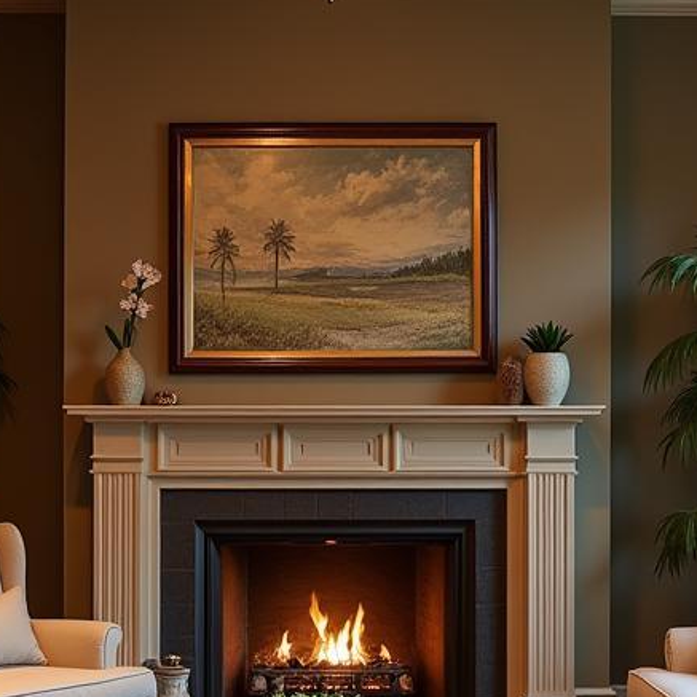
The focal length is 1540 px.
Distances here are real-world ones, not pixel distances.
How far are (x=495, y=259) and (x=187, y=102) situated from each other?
1350 mm

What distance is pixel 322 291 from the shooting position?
6.01m

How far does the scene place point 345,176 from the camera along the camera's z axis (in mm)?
6024

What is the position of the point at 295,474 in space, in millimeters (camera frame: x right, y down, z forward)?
(-201, 479, 5887)

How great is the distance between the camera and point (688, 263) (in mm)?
5690

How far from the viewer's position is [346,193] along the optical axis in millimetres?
6025

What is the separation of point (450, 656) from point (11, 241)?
244cm

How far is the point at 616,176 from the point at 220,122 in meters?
1.66

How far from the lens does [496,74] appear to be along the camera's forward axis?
605 centimetres

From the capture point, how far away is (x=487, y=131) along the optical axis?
19.7 feet

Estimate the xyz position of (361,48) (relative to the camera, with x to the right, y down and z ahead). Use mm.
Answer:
(50, -1179, 6043)

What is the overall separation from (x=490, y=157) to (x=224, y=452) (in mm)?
1538

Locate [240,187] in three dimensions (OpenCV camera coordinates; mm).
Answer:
(-424, -631, 6017)

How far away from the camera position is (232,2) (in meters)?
6.04

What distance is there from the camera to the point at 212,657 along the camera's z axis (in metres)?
5.96

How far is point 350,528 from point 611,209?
1672mm

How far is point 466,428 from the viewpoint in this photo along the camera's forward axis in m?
5.90

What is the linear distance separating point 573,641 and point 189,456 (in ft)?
5.34
